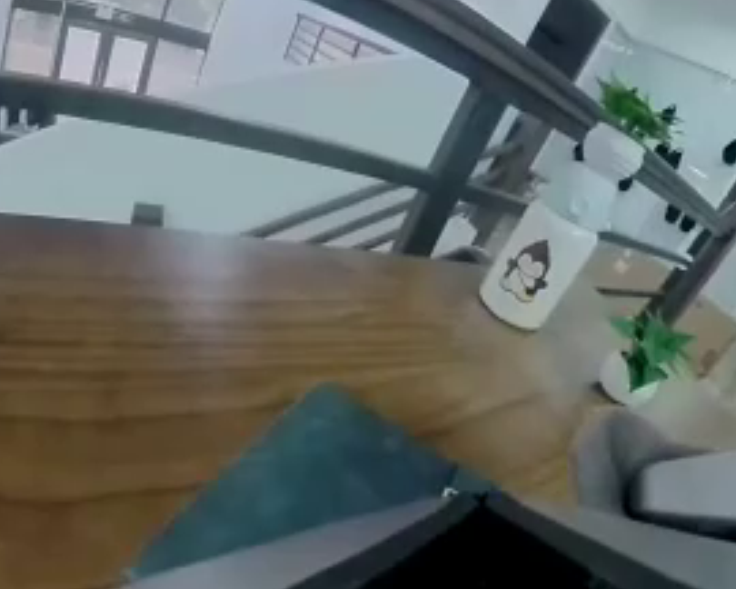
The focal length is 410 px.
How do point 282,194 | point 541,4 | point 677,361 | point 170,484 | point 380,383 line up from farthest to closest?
point 541,4 > point 282,194 > point 677,361 > point 380,383 > point 170,484

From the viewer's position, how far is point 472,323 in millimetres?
393

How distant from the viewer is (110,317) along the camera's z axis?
0.243 metres

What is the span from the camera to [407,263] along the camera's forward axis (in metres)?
0.453

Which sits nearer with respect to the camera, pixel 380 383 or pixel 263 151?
pixel 380 383

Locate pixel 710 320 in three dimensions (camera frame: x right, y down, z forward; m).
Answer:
(2.799, 0.222, 2.646)

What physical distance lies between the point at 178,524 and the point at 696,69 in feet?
15.414

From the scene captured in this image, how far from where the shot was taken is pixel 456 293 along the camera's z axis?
1.420ft

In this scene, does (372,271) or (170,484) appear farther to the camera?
(372,271)

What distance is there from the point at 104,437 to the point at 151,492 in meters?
0.036

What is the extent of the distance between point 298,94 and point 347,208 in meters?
0.635

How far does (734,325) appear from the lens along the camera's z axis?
259.2 centimetres

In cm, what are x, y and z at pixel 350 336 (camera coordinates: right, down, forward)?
(-1.4, 3.1, 31.1)

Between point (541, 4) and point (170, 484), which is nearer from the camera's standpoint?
point (170, 484)

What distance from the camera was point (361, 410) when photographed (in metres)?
0.234

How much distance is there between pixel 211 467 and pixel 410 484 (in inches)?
3.82

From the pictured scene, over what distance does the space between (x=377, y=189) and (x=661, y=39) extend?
345.6 centimetres

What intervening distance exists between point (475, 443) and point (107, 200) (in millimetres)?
1980

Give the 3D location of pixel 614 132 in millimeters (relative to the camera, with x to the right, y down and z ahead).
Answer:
(220, -154, 318)

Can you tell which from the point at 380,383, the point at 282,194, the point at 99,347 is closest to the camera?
the point at 99,347

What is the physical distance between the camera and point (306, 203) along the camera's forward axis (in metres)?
2.190

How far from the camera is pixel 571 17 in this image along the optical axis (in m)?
3.037

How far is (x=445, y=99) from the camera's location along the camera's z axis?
7.028 feet
